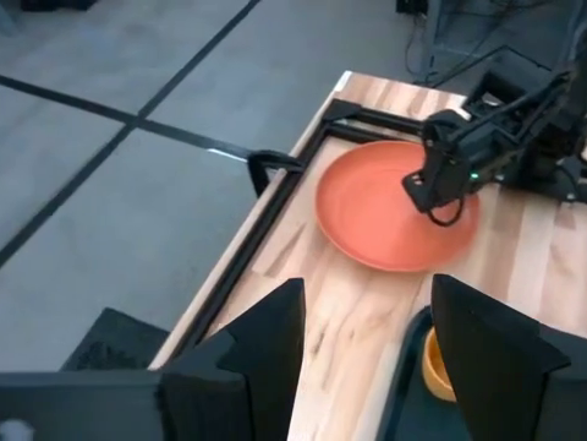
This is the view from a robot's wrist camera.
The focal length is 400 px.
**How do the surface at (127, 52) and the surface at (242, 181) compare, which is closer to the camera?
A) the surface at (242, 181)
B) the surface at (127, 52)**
A

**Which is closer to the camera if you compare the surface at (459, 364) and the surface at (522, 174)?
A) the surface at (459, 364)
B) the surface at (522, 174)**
A

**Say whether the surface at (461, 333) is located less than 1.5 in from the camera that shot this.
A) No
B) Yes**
A

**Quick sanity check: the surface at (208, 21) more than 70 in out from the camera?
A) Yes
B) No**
A

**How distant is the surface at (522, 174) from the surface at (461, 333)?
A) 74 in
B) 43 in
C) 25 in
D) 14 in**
C

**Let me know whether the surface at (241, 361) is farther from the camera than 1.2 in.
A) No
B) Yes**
B

